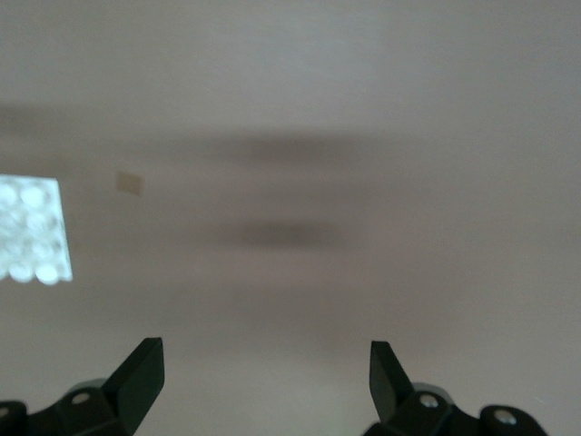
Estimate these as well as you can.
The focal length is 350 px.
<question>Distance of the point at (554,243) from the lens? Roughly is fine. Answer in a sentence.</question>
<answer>Seen from the camera, the point at (554,243) lies at a depth of 41 centimeters.</answer>
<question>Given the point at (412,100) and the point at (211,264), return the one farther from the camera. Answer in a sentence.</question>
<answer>Of the two, the point at (412,100) and the point at (211,264), the farther is the point at (211,264).</answer>
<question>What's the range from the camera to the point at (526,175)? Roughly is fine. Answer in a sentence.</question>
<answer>The z-distance from the camera to the point at (526,175) is 39 centimeters.</answer>
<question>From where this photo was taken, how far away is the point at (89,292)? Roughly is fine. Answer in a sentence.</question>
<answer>The distance from the camera to the point at (89,292) comes out to 44 centimeters.</answer>
